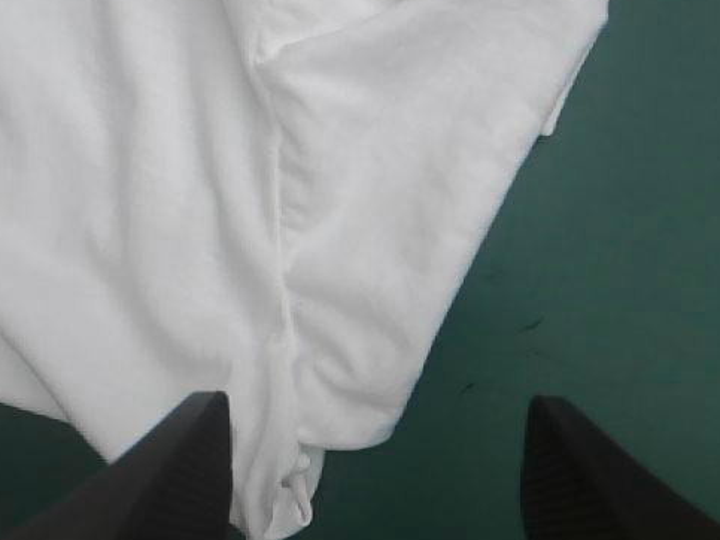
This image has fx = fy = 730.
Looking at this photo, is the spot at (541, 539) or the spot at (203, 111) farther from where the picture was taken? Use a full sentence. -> Comparing the spot at (203, 111) and the spot at (541, 539), the more distant object is the spot at (203, 111).
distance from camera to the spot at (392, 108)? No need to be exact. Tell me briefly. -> The spot at (392, 108) sits 25 centimetres from the camera.
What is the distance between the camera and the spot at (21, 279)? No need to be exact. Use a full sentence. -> From the viewpoint of this photo, the spot at (21, 279) is 26 centimetres away.
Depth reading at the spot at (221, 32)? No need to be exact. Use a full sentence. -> The distance from the camera to the spot at (221, 32) is 25 centimetres.
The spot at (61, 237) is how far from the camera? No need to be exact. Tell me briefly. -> The spot at (61, 237) sits 26 centimetres from the camera.
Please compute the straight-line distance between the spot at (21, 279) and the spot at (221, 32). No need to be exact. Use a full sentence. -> The actual distance between the spot at (21, 279) and the spot at (221, 32) is close to 11 centimetres.
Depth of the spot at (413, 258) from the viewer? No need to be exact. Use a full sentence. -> The camera sees the spot at (413, 258) at a depth of 24 centimetres.
